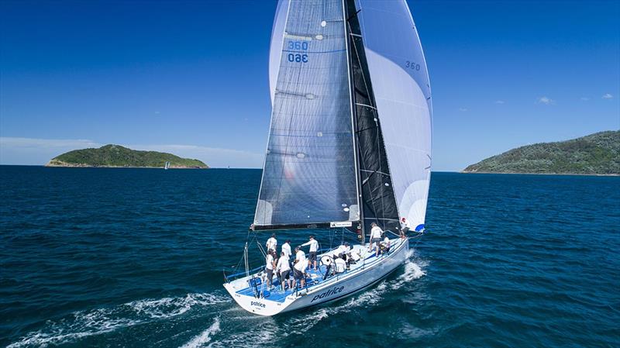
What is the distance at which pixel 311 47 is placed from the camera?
15453 millimetres

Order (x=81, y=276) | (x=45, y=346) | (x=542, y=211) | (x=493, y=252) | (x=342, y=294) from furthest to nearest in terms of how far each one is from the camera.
(x=542, y=211) > (x=493, y=252) > (x=81, y=276) > (x=342, y=294) > (x=45, y=346)

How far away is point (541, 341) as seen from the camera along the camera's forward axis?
12258 millimetres

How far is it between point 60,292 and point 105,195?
44.9 meters

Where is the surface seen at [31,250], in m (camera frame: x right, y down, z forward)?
(-19.57, 5.39, 22.31)

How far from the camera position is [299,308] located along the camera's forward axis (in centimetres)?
1374

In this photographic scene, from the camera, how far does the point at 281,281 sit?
14.2m

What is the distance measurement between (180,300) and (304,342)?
654 cm

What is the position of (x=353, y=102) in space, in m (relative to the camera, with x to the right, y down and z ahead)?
(2.34, -3.81, 16.97)

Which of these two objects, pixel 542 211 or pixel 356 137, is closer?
pixel 356 137

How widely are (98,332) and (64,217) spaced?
28.8 m

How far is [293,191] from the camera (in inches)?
628

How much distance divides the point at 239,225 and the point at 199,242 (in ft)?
24.0

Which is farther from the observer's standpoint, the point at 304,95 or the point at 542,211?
the point at 542,211

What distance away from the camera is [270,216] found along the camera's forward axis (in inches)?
615

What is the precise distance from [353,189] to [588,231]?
28755mm

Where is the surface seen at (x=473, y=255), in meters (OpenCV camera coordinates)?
(12.08, 6.00, 23.42)

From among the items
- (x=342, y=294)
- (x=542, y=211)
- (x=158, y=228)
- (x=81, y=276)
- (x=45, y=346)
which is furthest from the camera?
(x=542, y=211)

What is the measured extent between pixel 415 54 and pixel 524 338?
15.0 meters

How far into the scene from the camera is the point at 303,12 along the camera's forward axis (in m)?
15.0

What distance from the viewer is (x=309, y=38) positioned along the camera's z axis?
15.4 m

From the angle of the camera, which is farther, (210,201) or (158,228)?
(210,201)

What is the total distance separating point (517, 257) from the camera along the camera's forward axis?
2272 cm
